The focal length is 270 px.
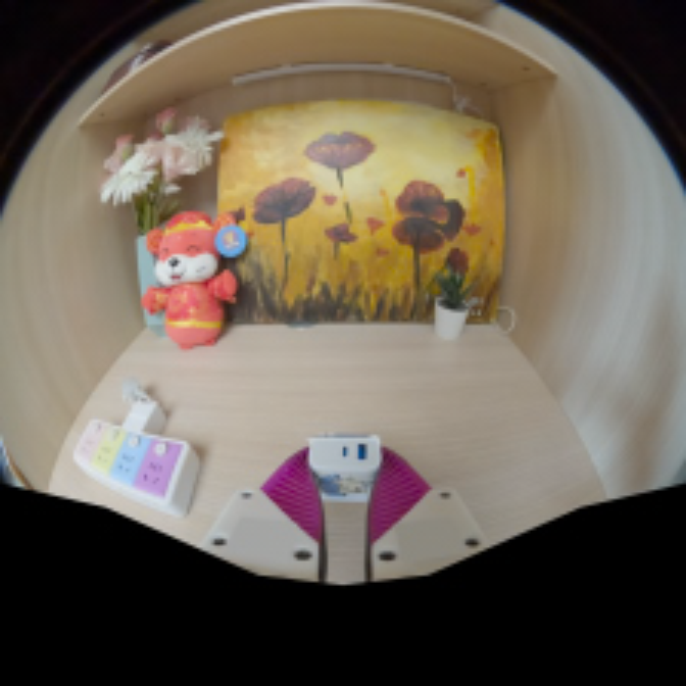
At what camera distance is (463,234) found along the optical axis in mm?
399

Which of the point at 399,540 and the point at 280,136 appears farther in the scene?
the point at 280,136

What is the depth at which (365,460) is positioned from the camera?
119 mm

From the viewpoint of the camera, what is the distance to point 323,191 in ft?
1.24

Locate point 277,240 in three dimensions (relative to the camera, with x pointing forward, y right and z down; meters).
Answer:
(0.407, -0.108, -0.166)

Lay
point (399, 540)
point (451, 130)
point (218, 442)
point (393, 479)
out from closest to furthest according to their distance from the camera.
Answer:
1. point (399, 540)
2. point (393, 479)
3. point (218, 442)
4. point (451, 130)

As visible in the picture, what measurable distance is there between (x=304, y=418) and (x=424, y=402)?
0.472 ft

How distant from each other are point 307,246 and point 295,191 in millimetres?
96

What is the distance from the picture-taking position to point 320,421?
29.2 cm

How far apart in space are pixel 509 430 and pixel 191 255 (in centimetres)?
49.6

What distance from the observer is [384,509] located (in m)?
0.09

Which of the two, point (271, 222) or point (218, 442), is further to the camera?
point (271, 222)

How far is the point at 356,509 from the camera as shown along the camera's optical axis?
20.2 centimetres

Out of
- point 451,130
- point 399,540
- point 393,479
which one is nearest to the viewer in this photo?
point 399,540

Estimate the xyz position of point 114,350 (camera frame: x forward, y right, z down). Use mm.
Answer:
(381, -454, 17)

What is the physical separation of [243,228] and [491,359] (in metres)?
0.46

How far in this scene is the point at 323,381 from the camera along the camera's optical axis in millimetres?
348

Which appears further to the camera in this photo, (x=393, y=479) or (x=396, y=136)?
(x=396, y=136)

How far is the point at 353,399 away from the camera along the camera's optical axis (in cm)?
31.9

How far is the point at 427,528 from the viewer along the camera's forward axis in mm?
72

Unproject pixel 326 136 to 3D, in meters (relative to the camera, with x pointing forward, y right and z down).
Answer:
(0.337, -0.028, -0.333)

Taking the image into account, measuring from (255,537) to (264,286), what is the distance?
41.5 cm

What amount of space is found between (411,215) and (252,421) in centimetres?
38.0
